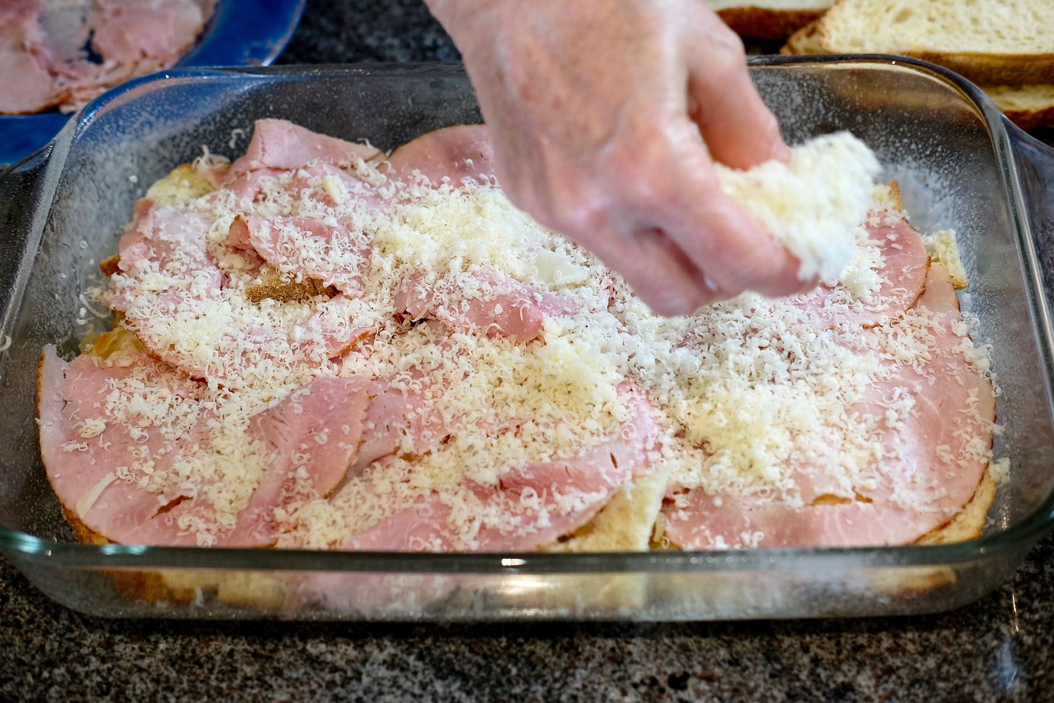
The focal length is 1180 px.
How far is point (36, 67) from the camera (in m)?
0.50
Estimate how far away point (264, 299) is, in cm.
40.5
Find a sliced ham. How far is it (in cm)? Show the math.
Pixel: (137, 442)
Endpoints: (42, 445), (352, 454)
Apparent size = √((352 - 42)² + (454 - 445)²) = 310 px
Actual size ≈ 9.5 cm
Distance = focal length × actual size / apparent size = 1180 × 9.5 / 310 = 36.2 cm
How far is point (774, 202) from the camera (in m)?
0.30
